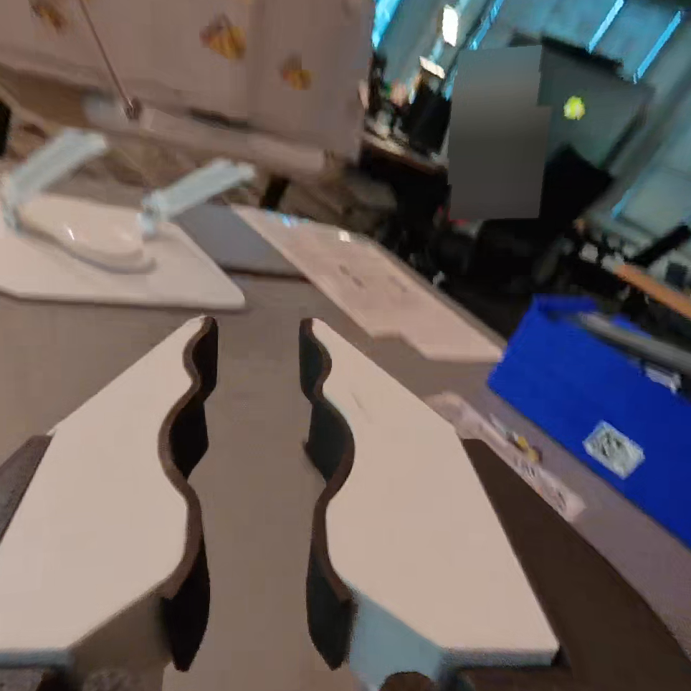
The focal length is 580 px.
Q1. Say the depth of the spot at column 186, row 399. I need it in cm.
A1. 9.9

Q2. Say the depth of the spot at column 331, row 322. I need it in cm.
A2. 57.7

Q3. Say the depth of the spot at column 578, row 334. I need it in cm.
A3. 57.3

Q4. Say the depth of the spot at column 420, row 560. I need it in cm.
A4. 7.4

Q5. Say the depth of the spot at column 641, row 375. I need it in cm.
A5. 54.6

Q6. Say the depth of the spot at column 573, row 534. I need it in cm.
A6. 8.1

